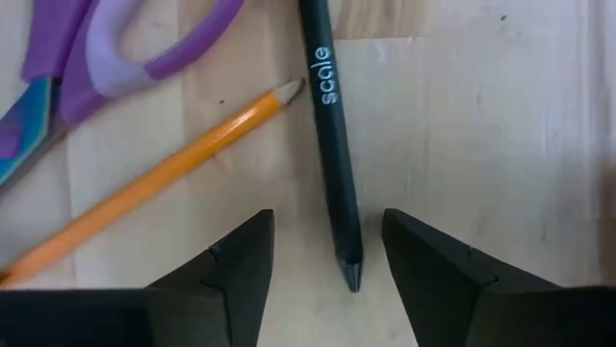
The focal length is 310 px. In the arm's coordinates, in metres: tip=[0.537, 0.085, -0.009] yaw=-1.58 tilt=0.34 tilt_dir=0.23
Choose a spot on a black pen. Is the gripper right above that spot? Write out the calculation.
Black pen: pixel (327, 125)
Spot straight below the gripper: (337, 226)
Error right in the image ≈ -0.003 m
Error up in the image ≈ 0.033 m
Image right, in the arm's axes = (cos(yaw), sin(yaw)) = (cos(-1.58), sin(-1.58)) = (-0.009, -1.000)
Image up, in the arm's axes = (-sin(yaw), cos(yaw)) = (1.000, -0.009)
Move = error right × image right + error up × image up = -0.003 × (-0.009, -1.000) + 0.033 × (1.000, -0.009) = (0.033, 0.003) m
Target = tip + move = (0.537, 0.085) + (0.033, 0.003) = (0.570, 0.088) m
Distance to move = √(0.033² + 0.003²) = 0.033 m
Lined up (within 0.02 m)? 0.033 ≥ 0.02, so no
